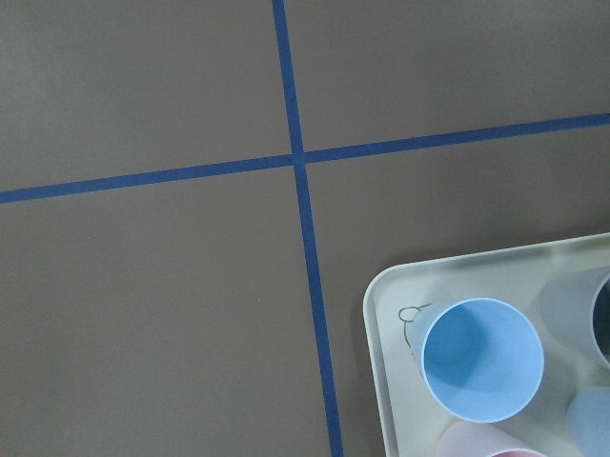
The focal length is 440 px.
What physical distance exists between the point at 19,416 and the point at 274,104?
32.4cm

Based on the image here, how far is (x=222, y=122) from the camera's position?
0.367 meters

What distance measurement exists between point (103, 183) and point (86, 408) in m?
0.181

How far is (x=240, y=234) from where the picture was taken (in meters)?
0.362

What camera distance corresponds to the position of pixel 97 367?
0.353 meters

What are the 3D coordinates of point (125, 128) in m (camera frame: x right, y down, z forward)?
(-0.149, -0.085, 0.365)

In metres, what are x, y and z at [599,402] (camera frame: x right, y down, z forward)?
(0.215, 0.125, 0.322)

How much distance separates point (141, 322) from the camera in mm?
356

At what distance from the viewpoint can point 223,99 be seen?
36.9 centimetres

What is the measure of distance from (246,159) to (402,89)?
0.144 m

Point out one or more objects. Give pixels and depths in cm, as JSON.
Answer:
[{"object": "blue cup", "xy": [481, 360], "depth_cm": 33.4}]

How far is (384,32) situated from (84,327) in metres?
0.347

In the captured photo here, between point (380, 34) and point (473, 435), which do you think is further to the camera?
point (380, 34)

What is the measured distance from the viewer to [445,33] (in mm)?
376

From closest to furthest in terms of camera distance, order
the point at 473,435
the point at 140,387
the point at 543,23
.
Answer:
the point at 473,435 → the point at 140,387 → the point at 543,23

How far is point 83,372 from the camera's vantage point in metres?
0.353

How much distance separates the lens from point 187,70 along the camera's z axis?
369 mm

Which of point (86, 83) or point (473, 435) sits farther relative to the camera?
point (86, 83)
